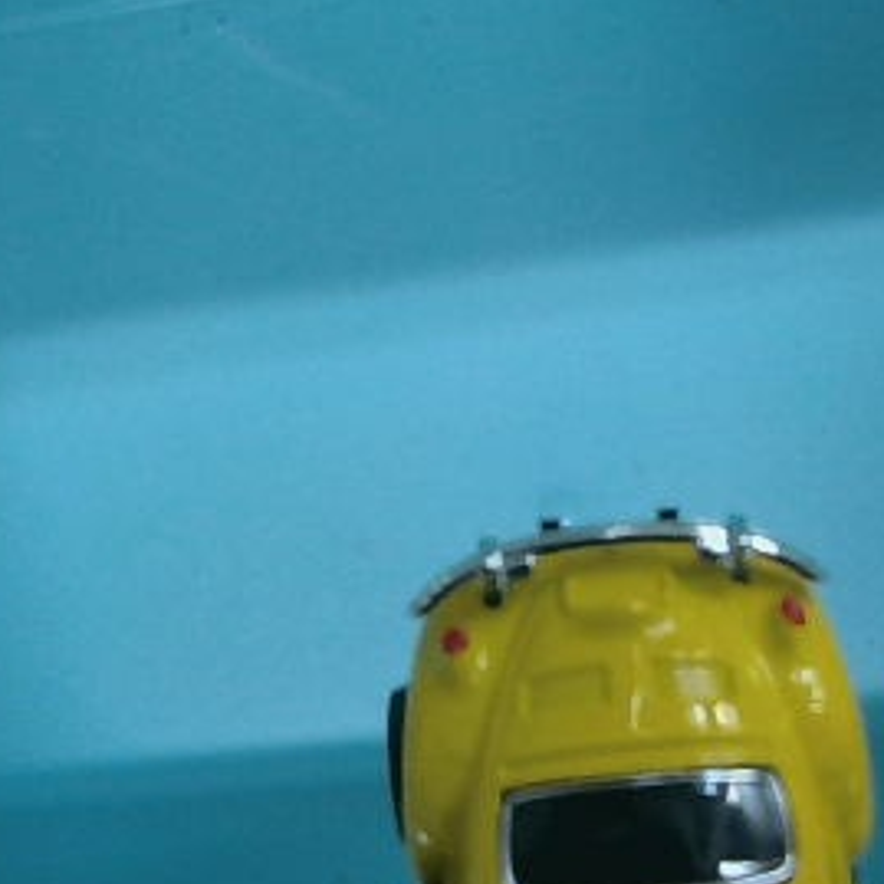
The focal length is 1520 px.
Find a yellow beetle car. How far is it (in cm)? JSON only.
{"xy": [632, 747], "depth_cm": 14.0}
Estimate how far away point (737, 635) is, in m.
0.148
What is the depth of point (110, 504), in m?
0.317
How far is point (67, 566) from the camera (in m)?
0.323
